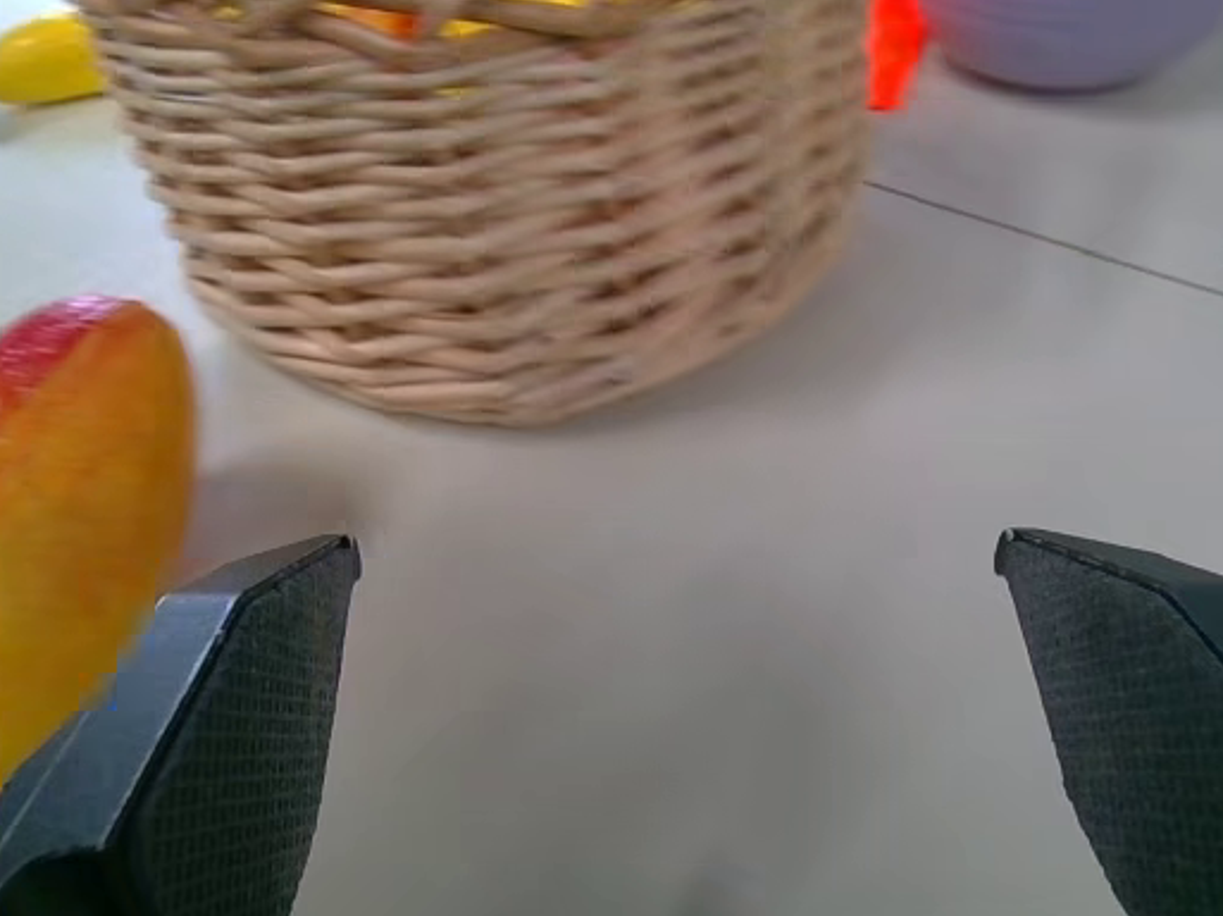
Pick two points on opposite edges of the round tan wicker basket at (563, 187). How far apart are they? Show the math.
True size ≈ 17.3 cm
Endpoints: (151, 187), (857, 187)
Size in pixels = 857 - 151 = 706 px
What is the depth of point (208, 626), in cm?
7.1
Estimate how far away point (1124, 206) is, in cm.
29.4
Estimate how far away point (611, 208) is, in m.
0.19
